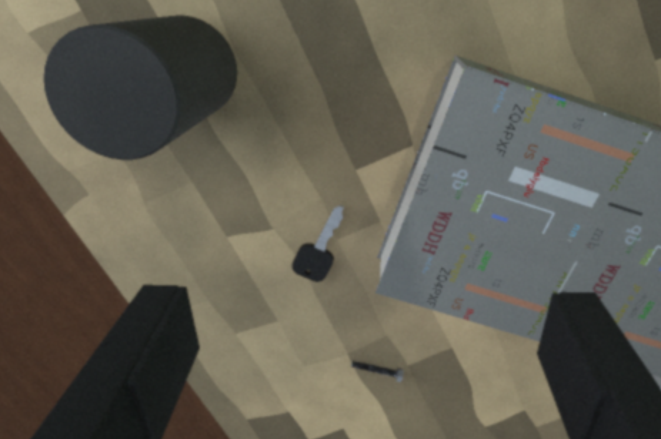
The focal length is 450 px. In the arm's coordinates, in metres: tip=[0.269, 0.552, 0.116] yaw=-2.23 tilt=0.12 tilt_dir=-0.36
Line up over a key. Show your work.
Key: pixel (317, 251)
Spot straight below the gripper: (382, 129)
Gap right in the image: about -0.038 m
Gap up in the image: about -0.077 m
Image right, in the arm's axes = (cos(yaw), sin(yaw)) = (cos(-2.23), sin(-2.23)) = (-0.612, -0.790)
Image up, in the arm's axes = (-sin(yaw), cos(yaw)) = (0.790, -0.612)
Move = gap right * image right + gap up * image up = -0.038 * (-0.612, -0.790) + (-0.077) * (0.790, -0.612) = (-0.038, 0.077) m
Target = tip + move = (0.269, 0.552) + (-0.038, 0.077) = (0.231, 0.629) m
Distance to move = sqrt((-0.038)^2 + 0.077^2) = 0.086 m
Already lined up (within 0.02 m)? 0.086 >= 0.02, so no
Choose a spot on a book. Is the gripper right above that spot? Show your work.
Book: pixel (577, 220)
Spot straight below the gripper: (382, 129)
Gap right in the image: about 0.099 m
Gap up in the image: about -0.033 m
Image right, in the arm's axes = (cos(yaw), sin(yaw)) = (cos(-2.23), sin(-2.23)) = (-0.612, -0.790)
Image up, in the arm's axes = (-sin(yaw), cos(yaw)) = (0.790, -0.612)
Move = gap right * image right + gap up * image up = 0.099 * (-0.612, -0.790) + (-0.033) * (0.790, -0.612) = (-0.087, -0.058) m
Target = tip + move = (0.269, 0.552) + (-0.087, -0.058) = (0.182, 0.494) m
Distance to move = sqrt((-0.087)^2 + (-0.058)^2) = 0.105 m
Lined up (within 0.02 m)? 0.105 >= 0.02, so no
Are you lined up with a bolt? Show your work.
Bolt: pixel (380, 369)
Spot straight below the gripper: (382, 129)
Gap right in the image: about 0.003 m
Gap up in the image: about -0.167 m
Image right, in the arm's axes = (cos(yaw), sin(yaw)) = (cos(-2.23), sin(-2.23)) = (-0.612, -0.790)
Image up, in the arm's axes = (-sin(yaw), cos(yaw)) = (0.790, -0.612)
Move = gap right * image right + gap up * image up = 0.003 * (-0.612, -0.790) + (-0.167) * (0.790, -0.612) = (-0.134, 0.100) m
Target = tip + move = (0.269, 0.552) + (-0.134, 0.100) = (0.135, 0.652) m
Distance to move = sqrt((-0.134)^2 + 0.100^2) = 0.167 m
Lined up (within 0.02 m)? 0.167 >= 0.02, so no
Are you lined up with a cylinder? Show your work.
Cylinder: pixel (137, 83)
Spot straight below the gripper: (382, 129)
Gap right in the image: about -0.094 m
Gap up in the image: about 0.038 m
Image right, in the arm's axes = (cos(yaw), sin(yaw)) = (cos(-2.23), sin(-2.23)) = (-0.612, -0.790)
Image up, in the arm's axes = (-sin(yaw), cos(yaw)) = (0.790, -0.612)
Move = gap right * image right + gap up * image up = -0.094 * (-0.612, -0.790) + 0.038 * (0.790, -0.612) = (0.088, 0.051) m
Target = tip + move = (0.269, 0.552) + (0.088, 0.051) = (0.357, 0.603) m
Distance to move = sqrt(0.088^2 + 0.051^2) = 0.102 m
Lined up (within 0.02 m)? 0.102 >= 0.02, so no
